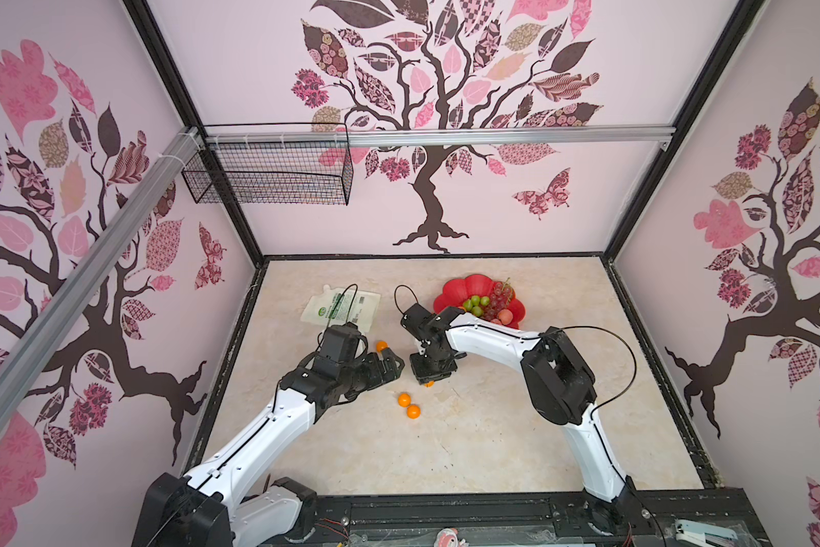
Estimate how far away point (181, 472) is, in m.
0.863
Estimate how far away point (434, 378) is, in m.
0.866
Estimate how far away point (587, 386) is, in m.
0.581
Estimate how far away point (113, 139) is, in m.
0.692
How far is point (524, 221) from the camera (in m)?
1.188
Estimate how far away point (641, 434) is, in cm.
87.7
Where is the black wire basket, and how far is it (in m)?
(259, 173), 1.221 m
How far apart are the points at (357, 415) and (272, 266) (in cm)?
60.2
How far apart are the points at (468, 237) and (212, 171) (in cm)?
76.7
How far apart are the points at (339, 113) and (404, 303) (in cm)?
53.5
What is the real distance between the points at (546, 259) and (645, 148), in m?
0.406
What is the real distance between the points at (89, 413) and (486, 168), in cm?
101.9
